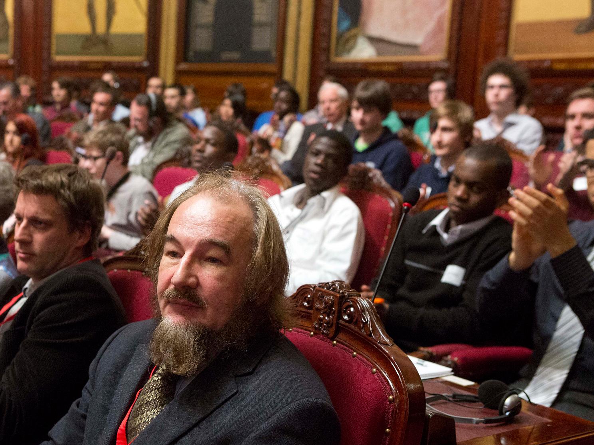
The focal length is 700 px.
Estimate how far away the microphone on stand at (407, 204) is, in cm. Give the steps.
Opposite edges: (418, 188), (371, 300)
Real size across the line of sight ≈ 27.9 cm
Size in pixels = √((418 - 371)² + (300 - 188)²) = 121 px
Distance = focal length × real size / size in pixels = 700 × 27.9 / 121 = 161.4 cm
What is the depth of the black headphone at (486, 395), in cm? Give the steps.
Opposite edges: (426, 401), (522, 402)
Real size across the line of sight ≈ 20.5 cm
Size in pixels = √((522 - 426)² + (402 - 401)²) = 96 px
Distance = focal length × real size / size in pixels = 700 × 20.5 / 96 = 149.5 cm
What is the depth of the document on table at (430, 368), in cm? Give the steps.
Opposite edges: (407, 356), (452, 370)
Real size across the line of sight ≈ 11.3 cm
Size in pixels = √((452 - 407)² + (370 - 356)²) = 47 px
Distance = focal length × real size / size in pixels = 700 × 11.3 / 47 = 168.3 cm
